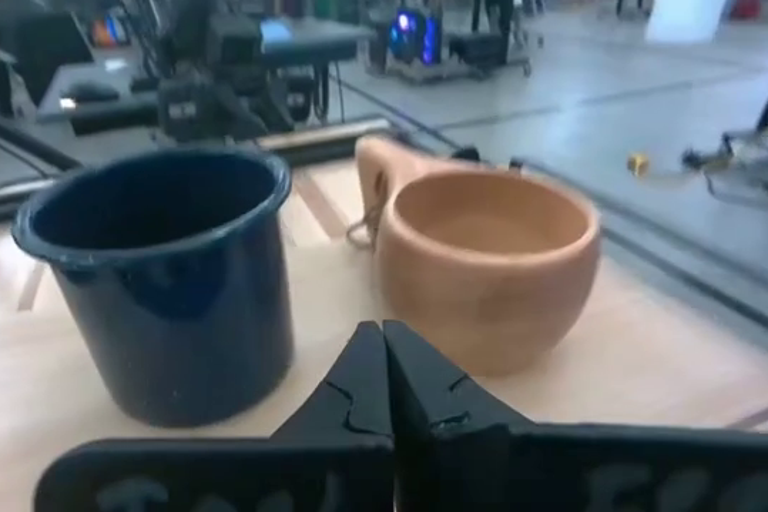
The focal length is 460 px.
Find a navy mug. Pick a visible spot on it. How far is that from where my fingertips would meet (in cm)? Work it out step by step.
Where the fingertips would meet: pixel (372, 336), depth ≈ 10.9 cm
Navy mug: pixel (153, 230), depth ≈ 22.2 cm
Forward = object depth − fingertip depth = 22.2 − 10.9 = 11.3 cm
Right of the fingertips ≈ -9.5 cm
Down from the fingertips ≈ -3.2 cm
Total distance = √(forward² + right² + down²) = √(11.3² + (-9.5)² + (-3.2)²) = 15.1 cm
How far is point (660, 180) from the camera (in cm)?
233.5
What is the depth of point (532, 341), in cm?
18.0
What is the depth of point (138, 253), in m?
0.139
